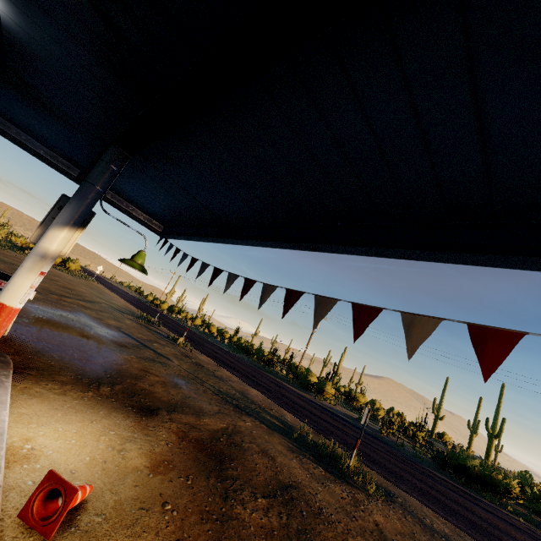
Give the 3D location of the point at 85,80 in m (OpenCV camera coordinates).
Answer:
(-2.16, -2.22, 3.16)

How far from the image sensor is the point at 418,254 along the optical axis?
2.81 meters

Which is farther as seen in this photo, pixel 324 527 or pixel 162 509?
pixel 324 527

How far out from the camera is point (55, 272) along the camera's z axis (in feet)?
95.1

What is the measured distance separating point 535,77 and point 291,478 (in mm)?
7122

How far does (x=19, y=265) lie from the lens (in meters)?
21.5

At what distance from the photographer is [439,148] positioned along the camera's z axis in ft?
6.49

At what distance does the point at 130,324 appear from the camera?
1670 centimetres

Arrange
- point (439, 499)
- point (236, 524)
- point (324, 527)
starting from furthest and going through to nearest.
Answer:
point (439, 499), point (324, 527), point (236, 524)

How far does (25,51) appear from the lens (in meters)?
3.15

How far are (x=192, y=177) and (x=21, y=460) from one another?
4278mm

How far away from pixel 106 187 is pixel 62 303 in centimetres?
1293

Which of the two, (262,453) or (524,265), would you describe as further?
(262,453)

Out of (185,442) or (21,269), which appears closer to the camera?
(21,269)

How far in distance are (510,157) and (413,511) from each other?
8885 millimetres

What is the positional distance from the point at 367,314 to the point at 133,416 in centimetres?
527

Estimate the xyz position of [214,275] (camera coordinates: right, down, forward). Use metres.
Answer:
(-1.04, 0.10, 4.98)

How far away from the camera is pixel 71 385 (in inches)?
224

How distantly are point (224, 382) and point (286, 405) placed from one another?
11.0ft

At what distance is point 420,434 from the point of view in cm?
2653

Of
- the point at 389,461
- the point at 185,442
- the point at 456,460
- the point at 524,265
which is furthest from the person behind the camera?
the point at 456,460

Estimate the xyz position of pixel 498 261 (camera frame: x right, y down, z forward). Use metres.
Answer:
(1.99, -0.08, 2.36)

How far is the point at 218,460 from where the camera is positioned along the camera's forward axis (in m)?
5.29
